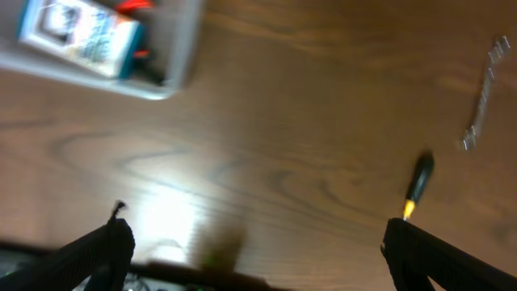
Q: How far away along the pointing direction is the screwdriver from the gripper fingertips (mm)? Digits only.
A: 275
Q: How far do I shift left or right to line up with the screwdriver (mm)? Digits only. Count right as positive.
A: 253
